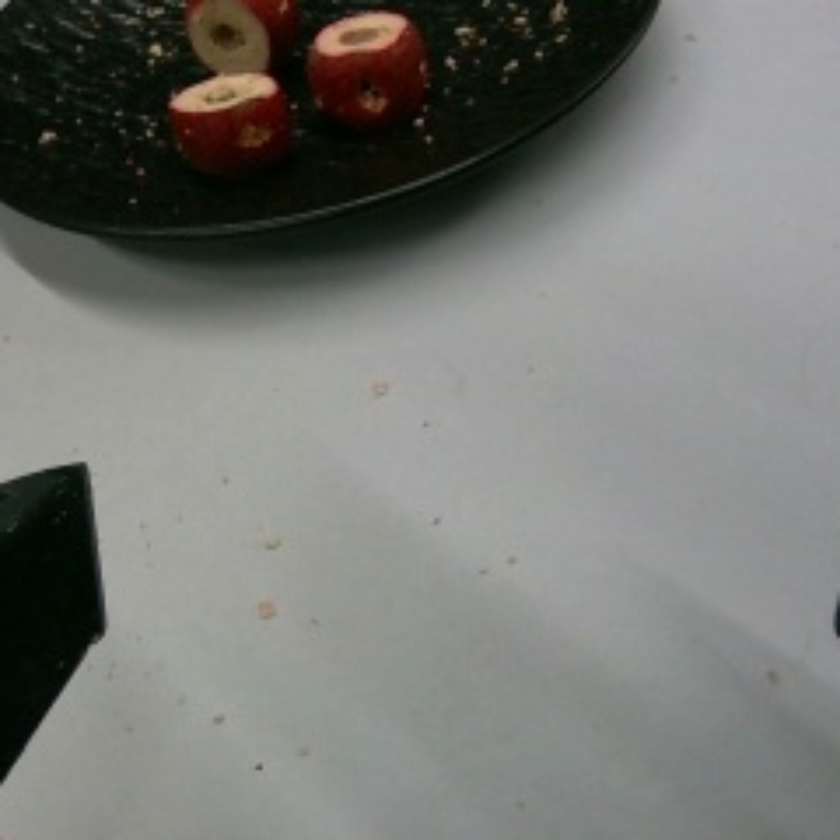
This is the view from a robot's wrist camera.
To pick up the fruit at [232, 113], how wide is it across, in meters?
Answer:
0.027m.
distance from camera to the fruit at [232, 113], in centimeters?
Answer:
17.5cm.
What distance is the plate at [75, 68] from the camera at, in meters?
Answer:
0.233m.
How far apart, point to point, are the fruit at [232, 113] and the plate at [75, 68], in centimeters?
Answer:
9.2cm.
